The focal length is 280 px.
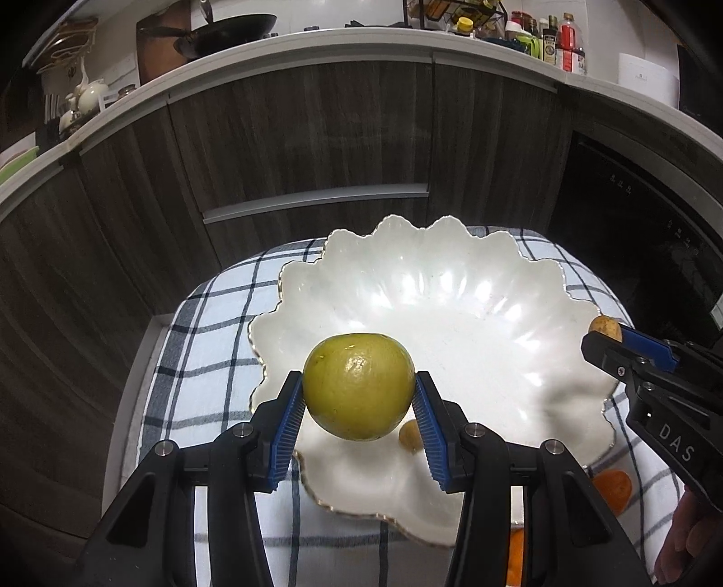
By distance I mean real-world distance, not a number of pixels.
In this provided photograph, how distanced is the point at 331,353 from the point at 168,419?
0.201 meters

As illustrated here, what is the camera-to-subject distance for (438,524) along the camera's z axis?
106 millimetres

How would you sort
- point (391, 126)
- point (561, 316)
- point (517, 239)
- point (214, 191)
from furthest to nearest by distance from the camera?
point (214, 191)
point (391, 126)
point (517, 239)
point (561, 316)

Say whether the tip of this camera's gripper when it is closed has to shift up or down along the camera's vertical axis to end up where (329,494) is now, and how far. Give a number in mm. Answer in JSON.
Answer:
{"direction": "down", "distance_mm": 56}

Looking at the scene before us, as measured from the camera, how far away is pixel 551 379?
0.622 feet

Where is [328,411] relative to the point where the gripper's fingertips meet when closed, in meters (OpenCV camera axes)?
(-0.010, 0.002, -0.038)

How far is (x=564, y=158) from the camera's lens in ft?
1.659

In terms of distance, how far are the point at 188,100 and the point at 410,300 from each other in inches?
24.07

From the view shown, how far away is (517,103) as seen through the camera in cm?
44.2

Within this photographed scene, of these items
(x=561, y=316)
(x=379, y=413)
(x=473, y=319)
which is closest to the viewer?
(x=379, y=413)

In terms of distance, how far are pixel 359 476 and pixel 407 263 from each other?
0.201 m

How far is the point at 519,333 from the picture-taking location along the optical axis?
0.765 ft

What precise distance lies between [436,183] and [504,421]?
1.918 ft

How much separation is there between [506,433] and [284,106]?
63.4cm

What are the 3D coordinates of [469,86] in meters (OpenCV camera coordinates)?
(0.243, -0.481, 0.427)

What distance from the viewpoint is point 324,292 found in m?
0.243

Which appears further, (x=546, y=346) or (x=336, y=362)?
(x=546, y=346)

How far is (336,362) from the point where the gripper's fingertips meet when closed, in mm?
38

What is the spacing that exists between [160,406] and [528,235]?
510mm

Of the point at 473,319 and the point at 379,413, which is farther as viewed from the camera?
the point at 473,319

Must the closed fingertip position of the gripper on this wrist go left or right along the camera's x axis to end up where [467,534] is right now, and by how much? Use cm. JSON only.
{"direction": "right", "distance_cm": 2.2}

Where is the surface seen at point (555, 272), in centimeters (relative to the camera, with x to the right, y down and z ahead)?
(18.8, -3.3, 21.5)

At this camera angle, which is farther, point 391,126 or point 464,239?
point 391,126

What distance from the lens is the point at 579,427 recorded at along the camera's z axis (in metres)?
0.136

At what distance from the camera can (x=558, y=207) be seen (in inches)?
23.48

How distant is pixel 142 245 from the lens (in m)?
0.621

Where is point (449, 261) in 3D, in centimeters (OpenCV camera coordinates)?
(9.5, -4.7, 27.4)
